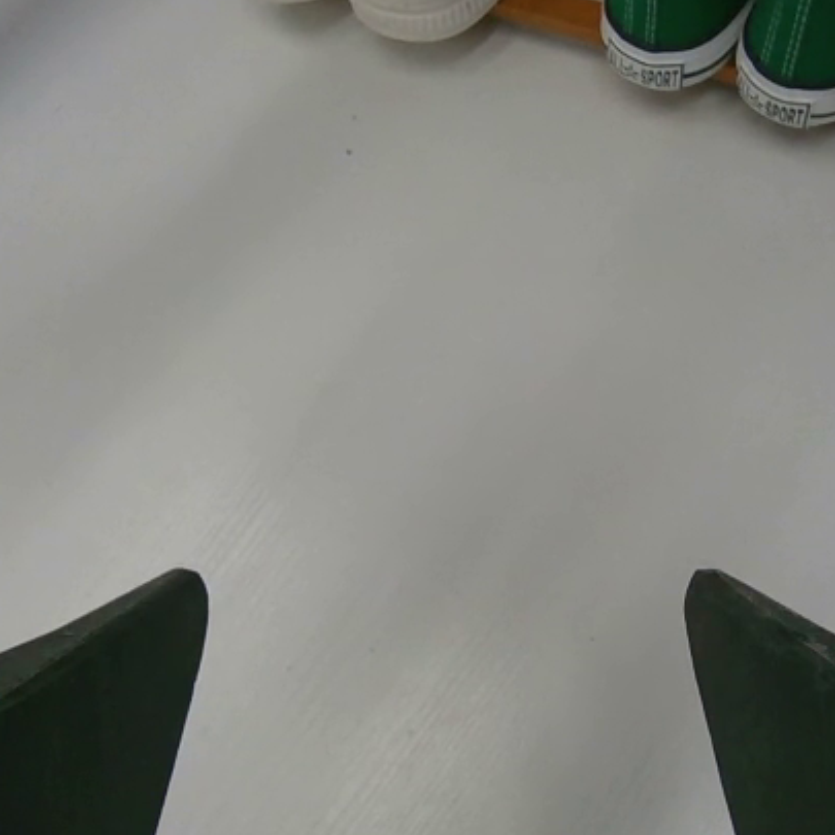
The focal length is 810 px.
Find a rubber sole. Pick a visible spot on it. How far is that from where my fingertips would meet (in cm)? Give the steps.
Where the fingertips would meet: pixel (443, 594), depth ≈ 14.9 cm
Rubber sole: pixel (444, 23), depth ≈ 41.4 cm
Forward = object depth - fingertip depth = 41.4 - 14.9 = 26.5 cm
Right of the fingertips ≈ -0.6 cm
Down from the fingertips ≈ -25.8 cm
Distance = √(forward² + right² + down²) = √(26.5² + (-0.6)² + (-25.8)²) = 37.0 cm
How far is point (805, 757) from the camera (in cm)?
10.0
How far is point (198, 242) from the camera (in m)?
0.439
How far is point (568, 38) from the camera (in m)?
0.438
